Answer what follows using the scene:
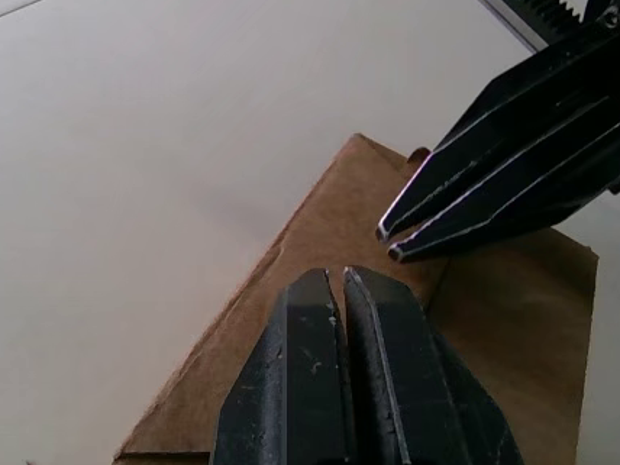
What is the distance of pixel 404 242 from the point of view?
0.370 feet

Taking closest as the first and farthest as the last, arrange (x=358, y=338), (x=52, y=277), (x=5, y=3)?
(x=358, y=338) → (x=52, y=277) → (x=5, y=3)

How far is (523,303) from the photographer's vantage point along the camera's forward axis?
0.406ft

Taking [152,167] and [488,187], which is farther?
[152,167]

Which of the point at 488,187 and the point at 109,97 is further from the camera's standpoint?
the point at 109,97

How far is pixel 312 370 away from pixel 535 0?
0.426 feet

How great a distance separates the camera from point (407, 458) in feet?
0.185

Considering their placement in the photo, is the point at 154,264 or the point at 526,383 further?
the point at 154,264

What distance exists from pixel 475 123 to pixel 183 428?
0.084 m

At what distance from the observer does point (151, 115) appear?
22.5cm

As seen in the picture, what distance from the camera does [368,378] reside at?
0.225 feet

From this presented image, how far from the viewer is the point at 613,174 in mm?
118

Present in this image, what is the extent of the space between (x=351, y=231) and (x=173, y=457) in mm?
60

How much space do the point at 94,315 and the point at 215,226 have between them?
0.171ft

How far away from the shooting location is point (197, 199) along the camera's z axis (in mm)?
202

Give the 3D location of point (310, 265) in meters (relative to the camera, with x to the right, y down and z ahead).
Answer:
(0.000, 0.007, 0.116)

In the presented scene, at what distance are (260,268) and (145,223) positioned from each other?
8.4 cm

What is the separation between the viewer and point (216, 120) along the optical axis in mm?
231

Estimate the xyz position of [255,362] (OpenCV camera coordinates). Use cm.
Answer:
(-0.7, 1.7, 7.2)

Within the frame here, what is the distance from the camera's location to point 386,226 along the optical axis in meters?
0.116

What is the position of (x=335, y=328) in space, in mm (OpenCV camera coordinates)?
(3, 12, 74)

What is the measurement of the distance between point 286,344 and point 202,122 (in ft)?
0.570

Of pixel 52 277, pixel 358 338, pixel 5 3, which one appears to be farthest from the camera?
pixel 5 3
